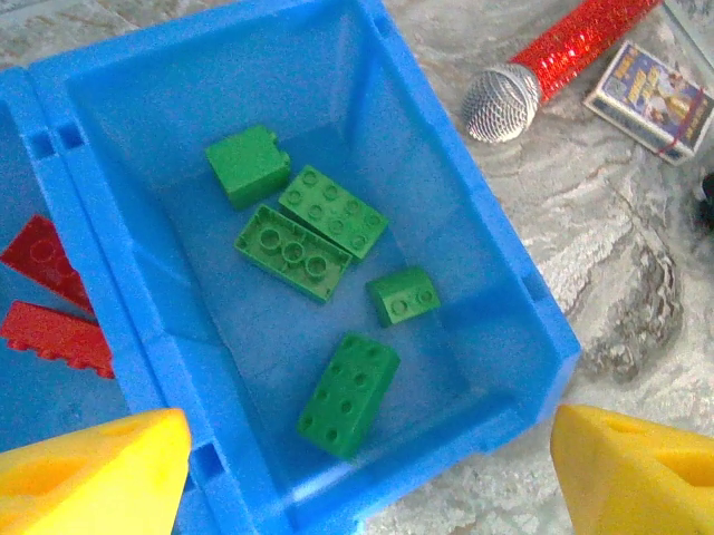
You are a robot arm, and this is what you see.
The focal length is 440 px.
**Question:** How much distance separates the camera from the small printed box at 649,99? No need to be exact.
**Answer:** Looks like 33cm.

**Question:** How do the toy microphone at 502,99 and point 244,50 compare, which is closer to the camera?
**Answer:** Point 244,50 is the nearer one.

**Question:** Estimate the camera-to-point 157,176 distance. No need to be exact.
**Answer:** Around 26cm.

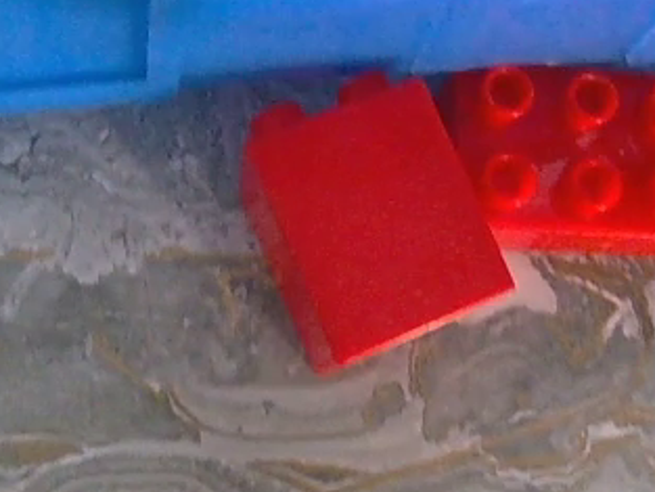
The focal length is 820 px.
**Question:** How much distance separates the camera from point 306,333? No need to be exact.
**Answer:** Looks like 15cm.

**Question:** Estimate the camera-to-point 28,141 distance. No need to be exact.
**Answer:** Around 16cm.

